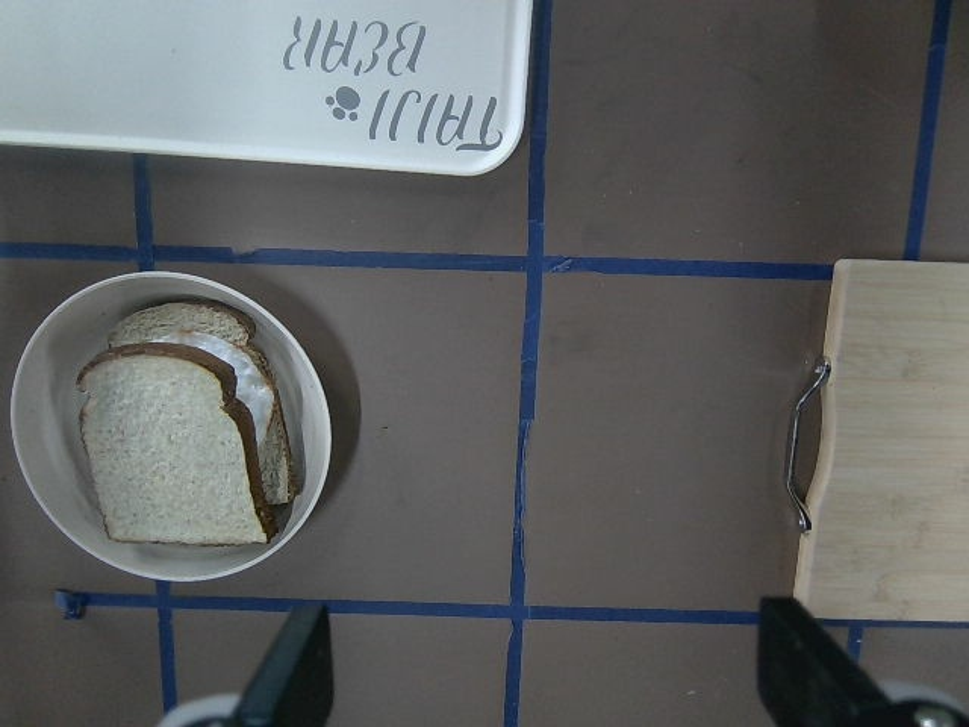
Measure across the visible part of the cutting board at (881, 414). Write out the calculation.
Real size ≈ 23.7 cm
Edges: (881, 262), (881, 618)
Size in pixels = 618 − 262 = 356 px
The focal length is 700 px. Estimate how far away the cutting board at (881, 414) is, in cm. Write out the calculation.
Depth = focal length × real size / size in pixels = 700 × 23.7 / 356 = 46.6 cm
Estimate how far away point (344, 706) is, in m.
0.500
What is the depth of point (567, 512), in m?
0.473
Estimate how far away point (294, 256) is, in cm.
44.1
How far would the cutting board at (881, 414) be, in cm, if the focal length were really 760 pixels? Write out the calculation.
Depth = focal length × real size / size in pixels = 760 × 23.7 / 356 = 50.6 cm
